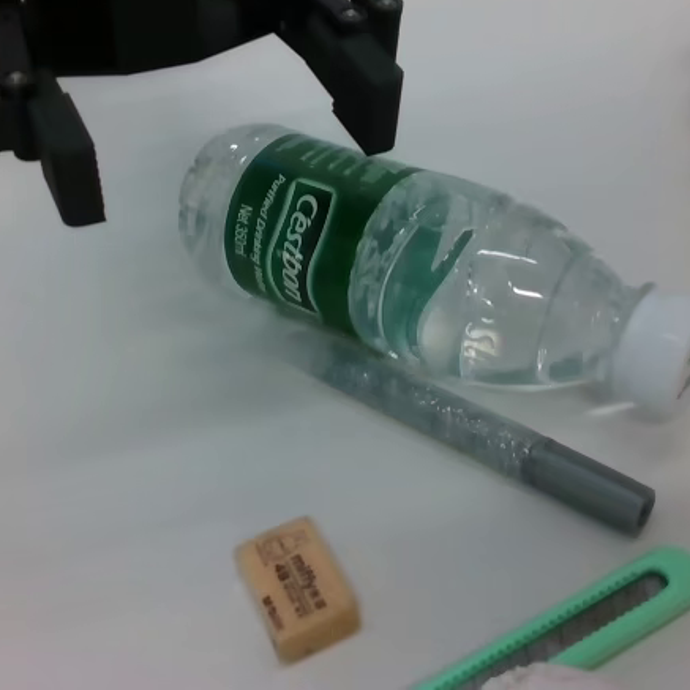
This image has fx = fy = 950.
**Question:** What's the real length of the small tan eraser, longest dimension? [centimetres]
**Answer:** 3.3 cm

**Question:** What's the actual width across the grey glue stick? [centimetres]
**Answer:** 1.4 cm

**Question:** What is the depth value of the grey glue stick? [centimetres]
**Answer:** 27.2 cm

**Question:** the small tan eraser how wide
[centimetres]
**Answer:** 2.2 cm

